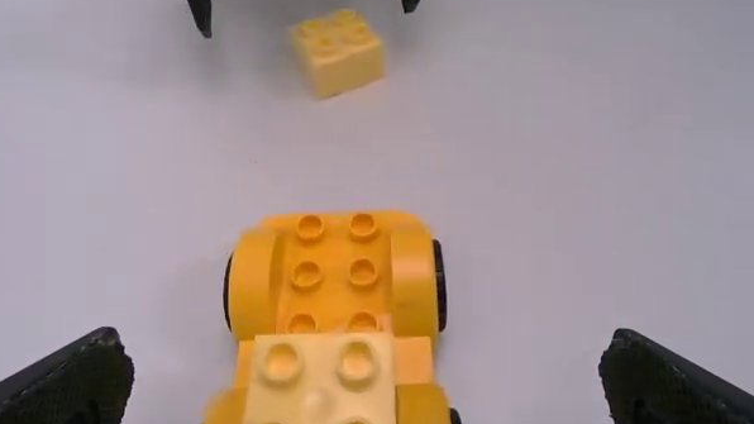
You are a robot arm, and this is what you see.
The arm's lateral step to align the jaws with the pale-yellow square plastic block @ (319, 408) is 9 mm to the left.
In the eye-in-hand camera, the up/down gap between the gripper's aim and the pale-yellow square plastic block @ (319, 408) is 14 mm down.
